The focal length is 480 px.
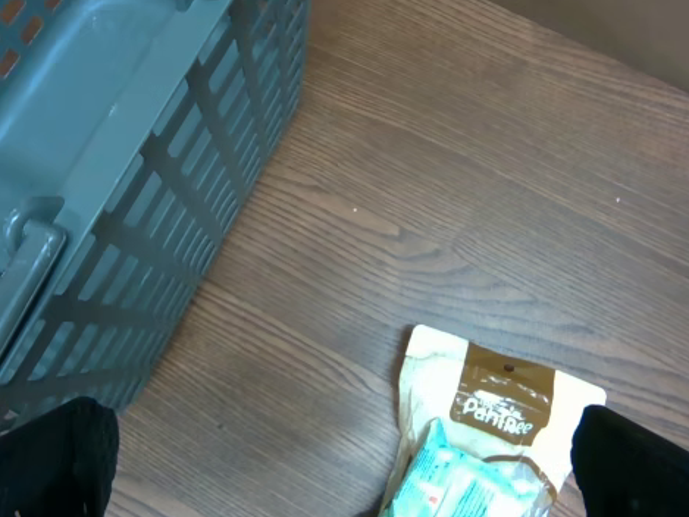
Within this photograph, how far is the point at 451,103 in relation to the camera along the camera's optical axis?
1.479 feet

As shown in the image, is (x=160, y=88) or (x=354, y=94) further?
(x=354, y=94)

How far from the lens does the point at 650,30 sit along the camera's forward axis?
43.1 cm

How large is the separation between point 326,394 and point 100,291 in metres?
0.219

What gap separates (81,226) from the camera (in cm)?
17.9

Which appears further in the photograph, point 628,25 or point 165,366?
point 628,25

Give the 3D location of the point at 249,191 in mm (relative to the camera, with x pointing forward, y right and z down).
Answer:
(394, -79, -55)

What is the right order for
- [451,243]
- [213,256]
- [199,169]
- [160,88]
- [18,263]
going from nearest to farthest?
1. [18,263]
2. [160,88]
3. [199,169]
4. [213,256]
5. [451,243]

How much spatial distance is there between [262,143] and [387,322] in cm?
17.8

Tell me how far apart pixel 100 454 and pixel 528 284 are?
1.258ft

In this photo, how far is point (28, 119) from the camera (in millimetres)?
421

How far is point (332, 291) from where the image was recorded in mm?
411

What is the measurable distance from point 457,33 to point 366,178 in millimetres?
178

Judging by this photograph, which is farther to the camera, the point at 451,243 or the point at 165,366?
the point at 451,243

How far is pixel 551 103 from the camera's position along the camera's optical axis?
1.485 feet

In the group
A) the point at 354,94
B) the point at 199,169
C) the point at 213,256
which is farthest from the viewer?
the point at 354,94

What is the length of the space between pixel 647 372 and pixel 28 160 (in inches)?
22.20

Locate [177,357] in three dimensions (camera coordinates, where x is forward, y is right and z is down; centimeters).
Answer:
(39.7, -14.0, 8.3)

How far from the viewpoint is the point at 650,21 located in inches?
16.71

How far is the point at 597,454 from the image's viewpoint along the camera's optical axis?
88 mm

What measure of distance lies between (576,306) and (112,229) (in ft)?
1.211

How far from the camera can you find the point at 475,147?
44.2cm

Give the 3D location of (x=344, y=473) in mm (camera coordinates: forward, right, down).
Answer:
(382, 0, 173)
